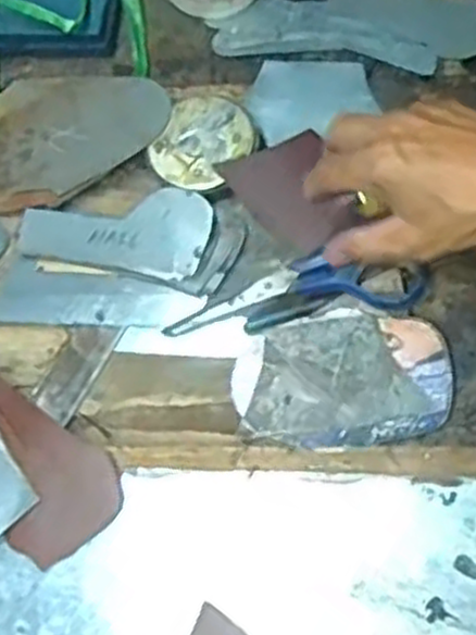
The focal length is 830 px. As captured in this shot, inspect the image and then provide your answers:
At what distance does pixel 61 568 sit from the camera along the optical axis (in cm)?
48.8

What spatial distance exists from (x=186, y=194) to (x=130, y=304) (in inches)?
3.24

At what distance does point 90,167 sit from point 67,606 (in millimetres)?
275

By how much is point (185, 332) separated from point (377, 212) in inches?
6.17

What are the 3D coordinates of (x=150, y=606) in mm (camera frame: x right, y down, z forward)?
(-46, 154, 474)

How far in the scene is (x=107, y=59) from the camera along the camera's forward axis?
0.65m

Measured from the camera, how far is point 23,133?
601 millimetres

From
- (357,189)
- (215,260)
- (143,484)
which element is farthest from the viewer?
(215,260)

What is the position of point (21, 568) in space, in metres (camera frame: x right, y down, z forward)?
(-0.120, 0.137, 0.492)

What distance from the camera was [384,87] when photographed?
0.59 m

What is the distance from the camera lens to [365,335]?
0.51 metres

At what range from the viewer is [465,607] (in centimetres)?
44.6

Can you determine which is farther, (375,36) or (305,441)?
(375,36)

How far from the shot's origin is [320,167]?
0.47 meters

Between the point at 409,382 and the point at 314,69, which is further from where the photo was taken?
the point at 314,69

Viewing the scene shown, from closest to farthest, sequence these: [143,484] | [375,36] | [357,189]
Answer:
[357,189]
[143,484]
[375,36]

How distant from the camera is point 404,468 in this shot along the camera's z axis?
0.47 metres

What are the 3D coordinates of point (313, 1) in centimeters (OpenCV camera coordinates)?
(6.0, -25.4, 63.8)

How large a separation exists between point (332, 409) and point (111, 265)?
0.18 m

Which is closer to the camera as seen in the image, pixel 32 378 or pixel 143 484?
pixel 143 484

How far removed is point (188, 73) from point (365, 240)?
0.25 meters

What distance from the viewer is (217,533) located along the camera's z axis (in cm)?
47.9
